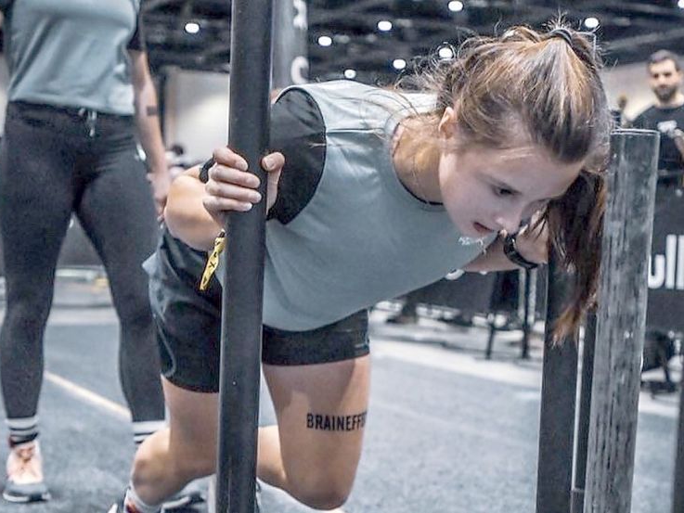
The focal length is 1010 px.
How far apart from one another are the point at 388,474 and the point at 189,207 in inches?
54.3

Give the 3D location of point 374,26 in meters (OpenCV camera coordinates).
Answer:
(0.43, -3.03, 13.31)

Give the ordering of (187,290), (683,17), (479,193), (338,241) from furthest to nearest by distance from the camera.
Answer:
(683,17)
(187,290)
(338,241)
(479,193)

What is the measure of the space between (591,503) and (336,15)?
11663 millimetres

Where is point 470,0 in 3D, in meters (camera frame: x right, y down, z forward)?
(1.42, -2.84, 11.18)

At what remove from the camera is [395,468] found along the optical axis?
97.7 inches

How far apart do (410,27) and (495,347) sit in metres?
8.12

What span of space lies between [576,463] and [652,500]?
1.34 metres

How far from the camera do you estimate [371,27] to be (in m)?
13.4

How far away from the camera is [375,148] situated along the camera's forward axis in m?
1.26

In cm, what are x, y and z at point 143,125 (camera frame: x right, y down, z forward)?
(-43, -28, 219)

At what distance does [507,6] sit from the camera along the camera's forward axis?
37.0 ft

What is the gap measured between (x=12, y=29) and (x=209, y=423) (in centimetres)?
91

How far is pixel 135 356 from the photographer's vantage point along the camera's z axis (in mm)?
1941

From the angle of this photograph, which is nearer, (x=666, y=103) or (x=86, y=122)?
(x=86, y=122)

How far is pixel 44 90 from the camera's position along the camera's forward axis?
1.95 m

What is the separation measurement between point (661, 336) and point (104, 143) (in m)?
2.90

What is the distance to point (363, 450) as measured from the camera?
2690mm

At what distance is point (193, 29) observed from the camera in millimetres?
13401

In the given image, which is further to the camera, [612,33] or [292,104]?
[612,33]

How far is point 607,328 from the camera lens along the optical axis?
2.41 ft

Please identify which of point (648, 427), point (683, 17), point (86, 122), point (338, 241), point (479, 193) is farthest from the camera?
point (683, 17)

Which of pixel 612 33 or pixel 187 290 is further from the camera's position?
pixel 612 33
